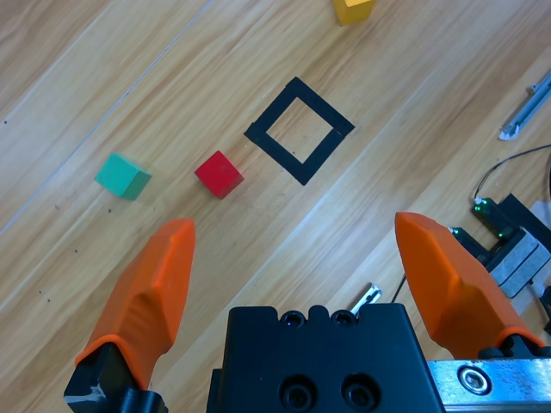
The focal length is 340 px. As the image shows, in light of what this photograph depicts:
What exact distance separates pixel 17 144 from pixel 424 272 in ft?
1.715

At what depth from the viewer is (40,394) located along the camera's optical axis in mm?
422

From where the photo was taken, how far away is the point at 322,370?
67 millimetres

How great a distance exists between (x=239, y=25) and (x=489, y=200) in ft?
1.281

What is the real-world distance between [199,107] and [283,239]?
20.4 cm

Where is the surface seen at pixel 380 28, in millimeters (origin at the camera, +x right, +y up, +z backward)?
(140, 238, -443)

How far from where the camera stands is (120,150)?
0.440 m

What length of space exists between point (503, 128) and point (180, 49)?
43.3 centimetres

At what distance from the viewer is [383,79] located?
0.438 m

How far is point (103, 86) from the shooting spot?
1.462 ft

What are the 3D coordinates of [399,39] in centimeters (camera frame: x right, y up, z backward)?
(16.3, 22.4, -44.1)

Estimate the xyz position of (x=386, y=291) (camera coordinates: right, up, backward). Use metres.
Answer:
(0.140, -0.103, -0.422)

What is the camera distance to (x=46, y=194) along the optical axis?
43.9 cm

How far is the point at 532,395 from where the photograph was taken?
0.067 metres

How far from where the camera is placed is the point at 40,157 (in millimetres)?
442

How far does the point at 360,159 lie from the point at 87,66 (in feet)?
1.251

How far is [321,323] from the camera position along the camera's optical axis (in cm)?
7.8

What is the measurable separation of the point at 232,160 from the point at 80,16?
28.6 centimetres
